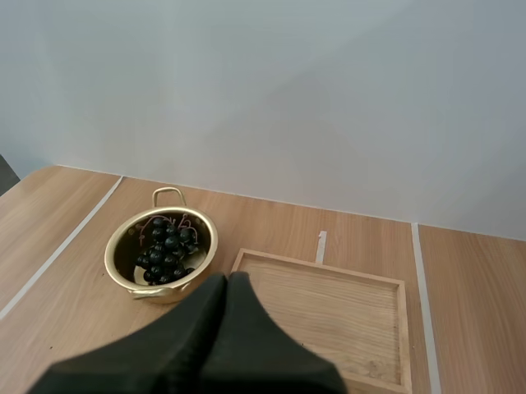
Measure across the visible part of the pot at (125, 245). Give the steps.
True size ≈ 16.2 cm
Edge pixels: (126, 289), (202, 213)
Size in the image = √((202 − 126)² + (289 − 213)²) = 107 px
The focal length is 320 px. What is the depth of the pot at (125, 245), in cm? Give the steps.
Depth = focal length × true size ÷ size in the image = 320 × 16.2 ÷ 107 = 48.4 cm
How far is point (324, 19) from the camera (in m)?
0.405
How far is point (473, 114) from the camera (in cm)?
43.9
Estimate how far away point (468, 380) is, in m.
0.398
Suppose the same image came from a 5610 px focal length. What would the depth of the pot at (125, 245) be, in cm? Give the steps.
Depth = focal length × true size ÷ size in the image = 5610 × 16.2 ÷ 107 = 849.4 cm
